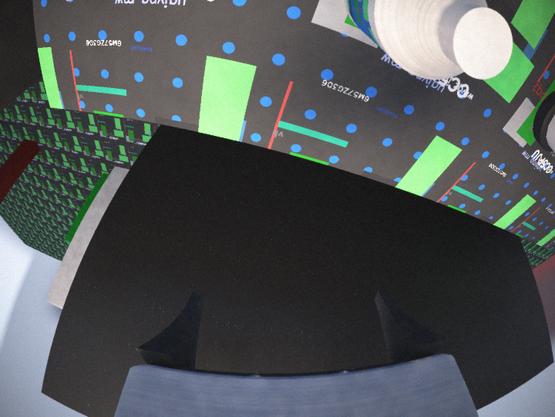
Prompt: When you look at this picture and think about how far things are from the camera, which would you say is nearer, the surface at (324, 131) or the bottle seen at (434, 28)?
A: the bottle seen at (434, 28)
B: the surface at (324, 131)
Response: A

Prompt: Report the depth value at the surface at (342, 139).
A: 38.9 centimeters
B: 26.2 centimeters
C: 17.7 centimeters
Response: B

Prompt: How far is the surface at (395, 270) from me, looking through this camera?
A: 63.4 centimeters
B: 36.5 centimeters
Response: A

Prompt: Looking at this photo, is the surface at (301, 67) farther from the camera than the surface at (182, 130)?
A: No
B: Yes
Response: A

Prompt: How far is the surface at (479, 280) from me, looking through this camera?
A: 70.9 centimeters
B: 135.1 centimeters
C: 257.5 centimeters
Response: A

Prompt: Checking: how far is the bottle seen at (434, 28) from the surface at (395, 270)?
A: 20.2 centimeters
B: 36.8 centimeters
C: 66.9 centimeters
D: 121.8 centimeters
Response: C

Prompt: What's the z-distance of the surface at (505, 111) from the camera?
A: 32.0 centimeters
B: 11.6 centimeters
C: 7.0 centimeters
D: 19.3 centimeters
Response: D

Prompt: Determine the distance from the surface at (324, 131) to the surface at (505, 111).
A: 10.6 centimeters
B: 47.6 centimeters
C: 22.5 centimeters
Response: C

